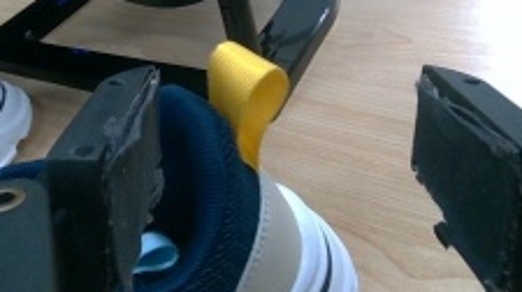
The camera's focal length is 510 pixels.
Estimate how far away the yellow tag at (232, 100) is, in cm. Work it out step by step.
Real span ≈ 2.0 cm
Opposite edges: (209, 91), (272, 116)
Span in pixels = √((272 - 209)² + (116 - 91)²) = 68 px
Depth = focal length × real span / span in pixels = 510 × 2.0 / 68 = 15.0 cm
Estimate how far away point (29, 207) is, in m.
0.065
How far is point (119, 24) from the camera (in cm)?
41.3
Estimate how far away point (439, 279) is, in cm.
19.9
